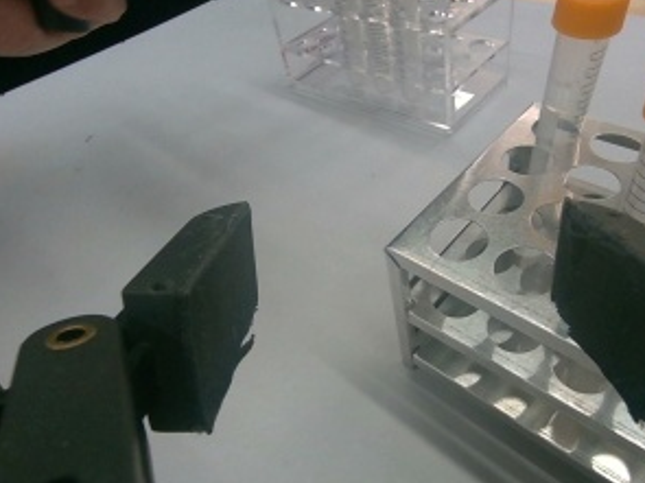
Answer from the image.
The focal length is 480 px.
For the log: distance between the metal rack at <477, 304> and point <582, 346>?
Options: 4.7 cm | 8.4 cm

4.7 cm

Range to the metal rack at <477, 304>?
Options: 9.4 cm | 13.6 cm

13.6 cm

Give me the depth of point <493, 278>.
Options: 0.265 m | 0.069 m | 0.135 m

0.135 m

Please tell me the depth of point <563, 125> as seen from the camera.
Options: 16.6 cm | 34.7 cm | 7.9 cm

16.6 cm

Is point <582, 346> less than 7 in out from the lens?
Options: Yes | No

Yes

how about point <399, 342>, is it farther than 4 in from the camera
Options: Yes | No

Yes

